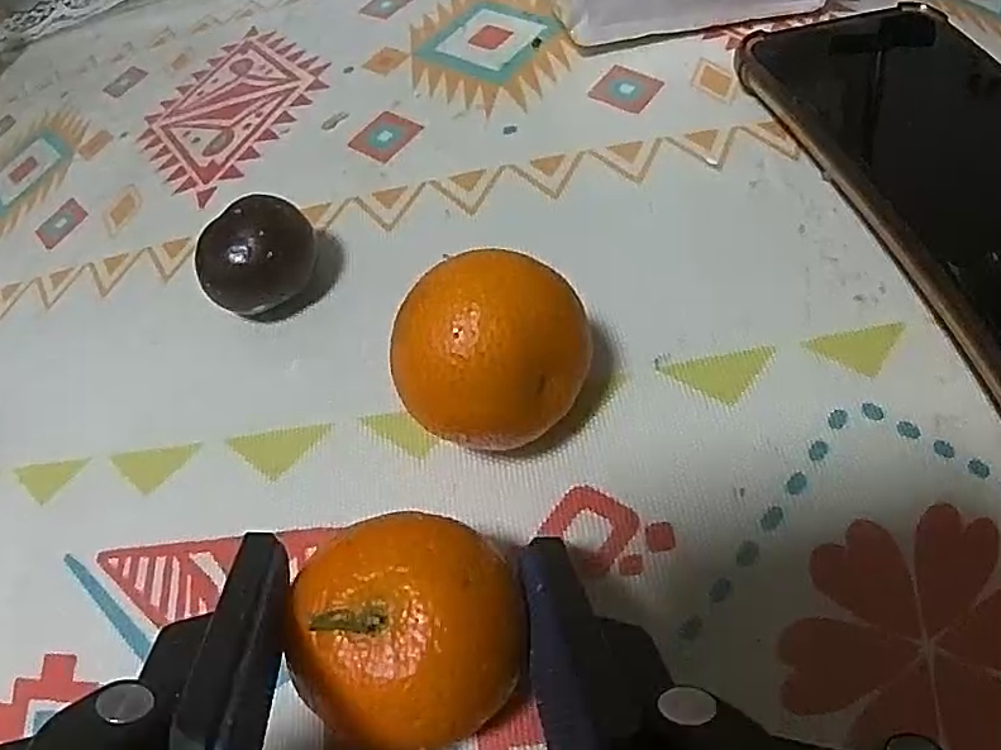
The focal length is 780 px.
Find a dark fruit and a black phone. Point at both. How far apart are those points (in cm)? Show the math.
Dark fruit: at (256, 256), depth ≈ 17.5 cm
Black phone: at (930, 135), depth ≈ 15.0 cm
Offset in the image plane ≈ 16.4 cm
Depth offset = 17.5 - 15.0 = 2.5 cm
Distance = √(offset in the image plane² + depth offset²) = √(16.4² + 2.5²) = 16.6 cm
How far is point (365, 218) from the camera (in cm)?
20.3
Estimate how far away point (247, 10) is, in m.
0.311
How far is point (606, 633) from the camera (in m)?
0.091
